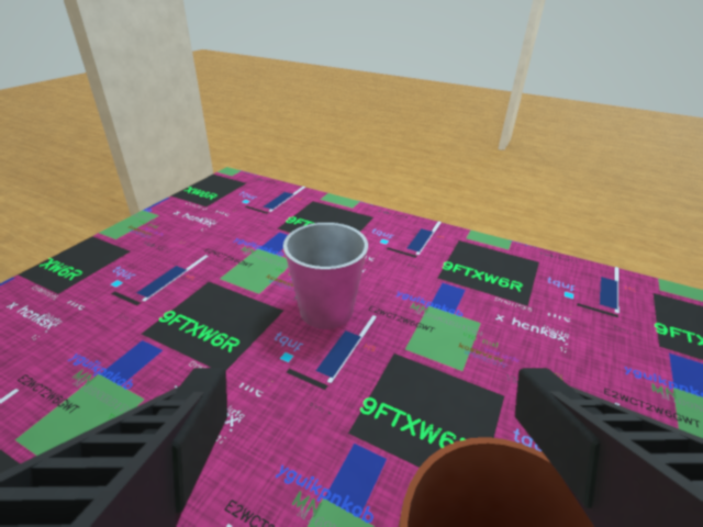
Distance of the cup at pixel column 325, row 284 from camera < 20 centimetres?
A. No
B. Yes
A. No

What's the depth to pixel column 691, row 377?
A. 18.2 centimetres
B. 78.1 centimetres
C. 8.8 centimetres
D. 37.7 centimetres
D. 37.7 centimetres

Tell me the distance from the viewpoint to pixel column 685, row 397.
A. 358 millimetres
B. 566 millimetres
A. 358 millimetres

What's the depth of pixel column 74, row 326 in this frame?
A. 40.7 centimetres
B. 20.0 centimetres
A. 40.7 centimetres

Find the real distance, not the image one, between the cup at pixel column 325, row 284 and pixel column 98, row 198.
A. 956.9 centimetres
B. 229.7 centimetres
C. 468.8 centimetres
B. 229.7 centimetres

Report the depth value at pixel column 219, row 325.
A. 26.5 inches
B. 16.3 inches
B. 16.3 inches

